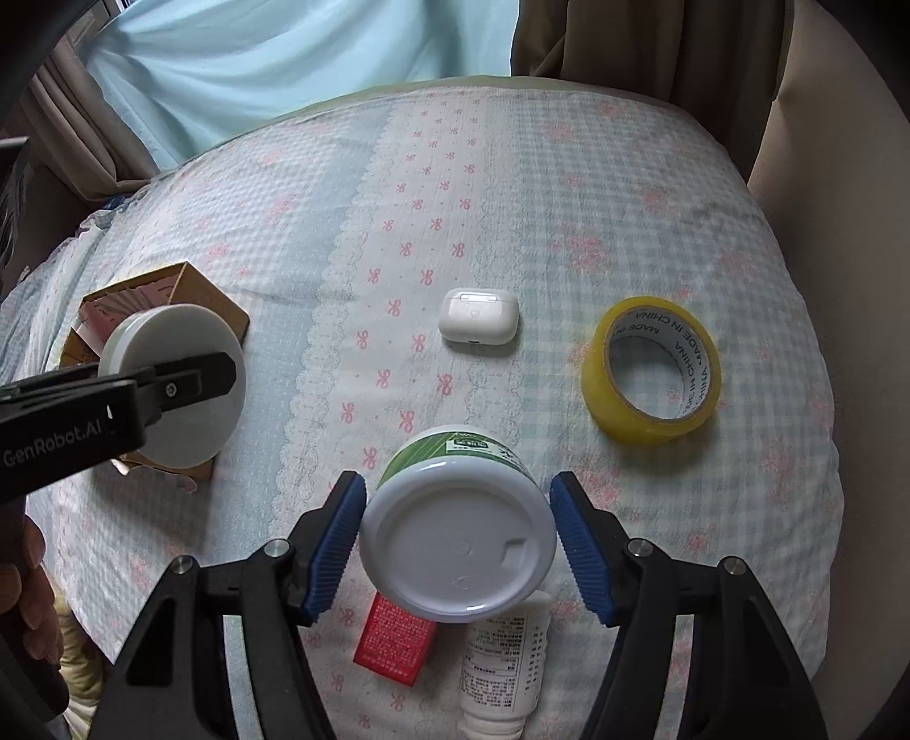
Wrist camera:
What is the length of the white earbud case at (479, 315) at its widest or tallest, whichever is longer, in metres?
That's around 0.058 metres.
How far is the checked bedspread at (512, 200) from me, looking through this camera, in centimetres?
Depth: 29.4 centimetres.
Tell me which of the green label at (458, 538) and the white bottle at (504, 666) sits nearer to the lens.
The green label is closest.
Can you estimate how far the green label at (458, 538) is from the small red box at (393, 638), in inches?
About 5.0 inches apart.
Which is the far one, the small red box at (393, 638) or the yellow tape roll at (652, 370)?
Looks like the yellow tape roll.
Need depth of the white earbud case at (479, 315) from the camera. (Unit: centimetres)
It's 24.2 centimetres away.
